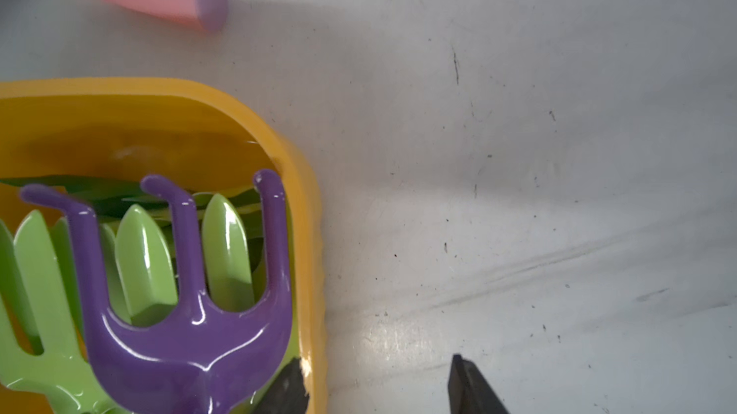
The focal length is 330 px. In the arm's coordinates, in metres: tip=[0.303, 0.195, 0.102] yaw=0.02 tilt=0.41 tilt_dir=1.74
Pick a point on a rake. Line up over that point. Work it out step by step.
Rake: at (184, 346)
Going straight down, the gripper lands at: (393, 281)
Gap right in the picture ≈ -0.067 m
Gap up in the picture ≈ 0.001 m
Picture right, in the arm's axes = (cos(yaw), sin(yaw)) = (cos(0.02), sin(0.02)) = (1.000, 0.020)
Picture up, in the arm's axes = (-sin(yaw), cos(yaw)) = (-0.020, 1.000)
Move = gap right × picture right + gap up × picture up = -0.067 × (1.000, 0.020) + 0.001 × (-0.020, 1.000) = (-0.067, 0.000) m
Target = tip + move = (0.303, 0.195) + (-0.067, 0.000) = (0.236, 0.195) m
Distance to move = √((-0.067)² + 0.000²) = 0.067 m
Lined up to begin with (within 0.02 m)? 0.067 ≥ 0.02, so no
